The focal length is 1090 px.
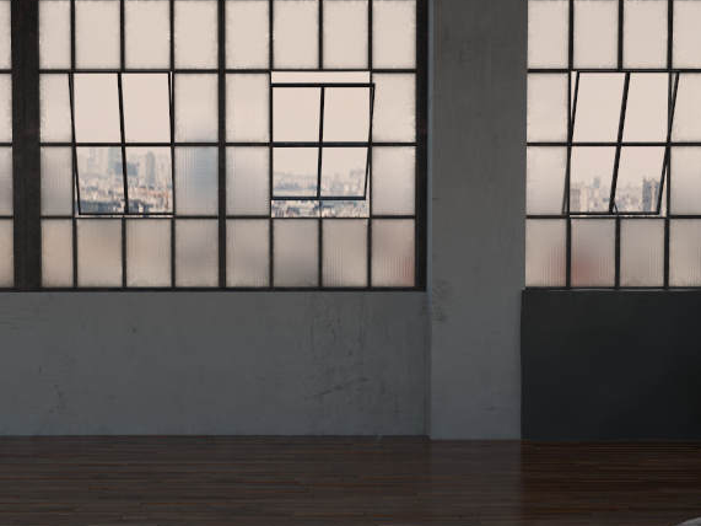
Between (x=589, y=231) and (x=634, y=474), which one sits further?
(x=589, y=231)

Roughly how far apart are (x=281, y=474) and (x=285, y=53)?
8.86 ft

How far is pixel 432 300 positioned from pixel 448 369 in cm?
43

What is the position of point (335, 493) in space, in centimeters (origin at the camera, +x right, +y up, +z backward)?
(-7, -108, -507)

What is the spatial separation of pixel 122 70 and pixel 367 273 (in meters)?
1.95

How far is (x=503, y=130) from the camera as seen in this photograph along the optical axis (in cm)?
661

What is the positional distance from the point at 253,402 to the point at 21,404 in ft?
4.72

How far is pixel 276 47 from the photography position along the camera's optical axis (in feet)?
22.2

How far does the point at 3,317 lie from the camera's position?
6586 millimetres

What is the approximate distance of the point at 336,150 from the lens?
6.84m

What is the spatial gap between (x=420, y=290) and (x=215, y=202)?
1.39 metres

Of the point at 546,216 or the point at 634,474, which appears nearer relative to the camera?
the point at 634,474

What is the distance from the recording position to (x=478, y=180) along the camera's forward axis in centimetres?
661

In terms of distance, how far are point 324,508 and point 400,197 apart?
2585 mm

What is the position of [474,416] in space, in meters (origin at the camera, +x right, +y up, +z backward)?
(0.75, -0.93, -6.61)

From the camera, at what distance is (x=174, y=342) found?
21.9 feet

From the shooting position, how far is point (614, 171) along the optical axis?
697 cm

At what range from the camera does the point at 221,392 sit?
669 cm

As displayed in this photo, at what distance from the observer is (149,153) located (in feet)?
22.1

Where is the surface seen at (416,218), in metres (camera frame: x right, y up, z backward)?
(0.41, 0.28, -6.81)
